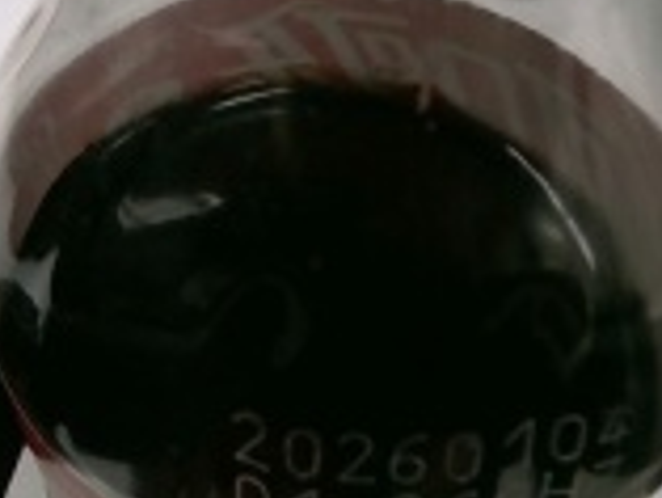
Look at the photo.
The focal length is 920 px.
From the viewpoint of this photo, pixel (132, 407) is 7.1 centimetres away.
The distance from the camera to pixel (242, 390) is 6.9 centimetres.
Along the camera's viewing axis, pixel (69, 310) is 7.1 centimetres out.
The camera is separated from pixel (596, 56) by 6.7 centimetres.
Along the camera's viewing axis, pixel (73, 124) is 7.0 centimetres out.
Pixel (347, 14) is at a depth of 6.5 centimetres.
Pixel (579, 217) lies at roughly 6.9 centimetres from the camera.
